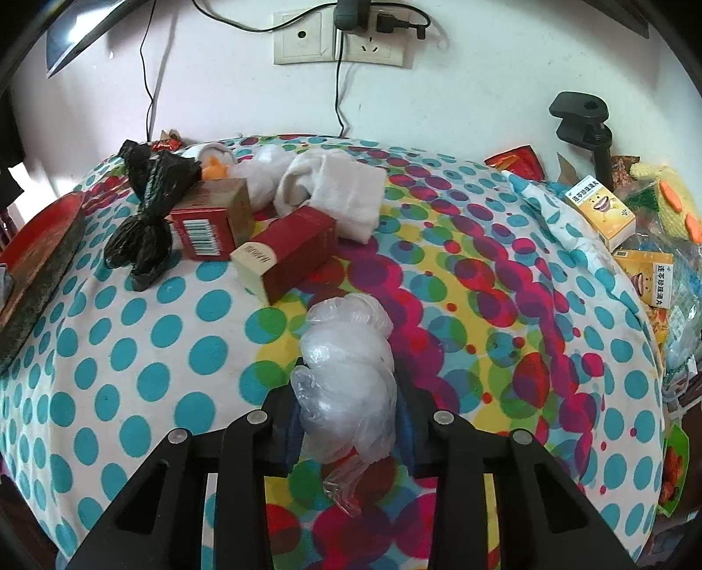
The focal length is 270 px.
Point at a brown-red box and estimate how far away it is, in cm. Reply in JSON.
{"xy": [296, 244], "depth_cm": 14.7}
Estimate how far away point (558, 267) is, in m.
0.189
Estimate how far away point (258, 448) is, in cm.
6.5
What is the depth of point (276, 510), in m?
0.087
